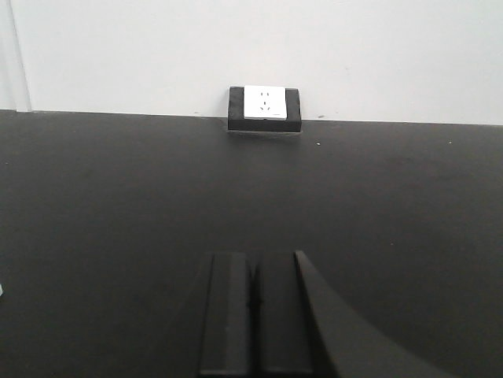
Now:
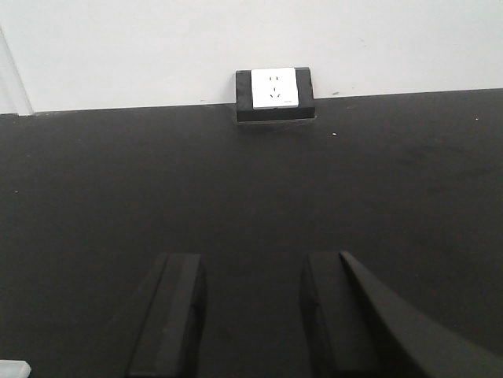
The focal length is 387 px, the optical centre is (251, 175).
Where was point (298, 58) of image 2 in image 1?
[288, 79]
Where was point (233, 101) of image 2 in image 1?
[226, 114]
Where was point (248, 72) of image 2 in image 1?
[241, 88]
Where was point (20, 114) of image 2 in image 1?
[18, 110]
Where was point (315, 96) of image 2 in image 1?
[302, 117]
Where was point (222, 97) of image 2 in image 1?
[215, 110]
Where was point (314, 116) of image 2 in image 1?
[300, 130]
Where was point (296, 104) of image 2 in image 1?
[284, 117]
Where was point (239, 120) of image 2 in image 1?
[230, 128]
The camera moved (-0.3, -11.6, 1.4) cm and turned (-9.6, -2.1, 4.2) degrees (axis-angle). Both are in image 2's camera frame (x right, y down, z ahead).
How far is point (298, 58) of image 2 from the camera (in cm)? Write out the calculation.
Match in image 1: (288, 79)
Lens distortion: small
With the camera's turn undone = (288, 79) rotated by (9.6, 2.1, -4.2) degrees = (295, 3)
Parallax in y = 3 − 58 = -55 px
Pixels from centre = 3 − 175 = -172 px
Depth = (focal length × move down − pixels from centre × move ahead) ÷ parallax = (387 × (-11.6) − (-172) × 1.4) ÷ (-55) = (-4489.2 − (-240.8)) ÷ (-55) = -4248.4 ÷ (-55) = 77.2 cm
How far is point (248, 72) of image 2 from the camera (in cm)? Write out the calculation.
Match in image 1: (241, 88)
Lens distortion: small
With the camera's turn undone = (241, 88) rotated by (9.6, 2.1, -4.2) degrees = (246, 17)
Parallax in y = 17 − 72 = -55 px
Pixels from centre = 17 − 175 = -158 px
Depth = (focal length × move down − pixels from centre × move ahead) ÷ parallax = (387 × (-11.6) − (-158) × 1.4) ÷ (-55) = (-4489.2 − (-221.2)) ÷ (-55) = -4268 ÷ (-55) = 77.6 cm
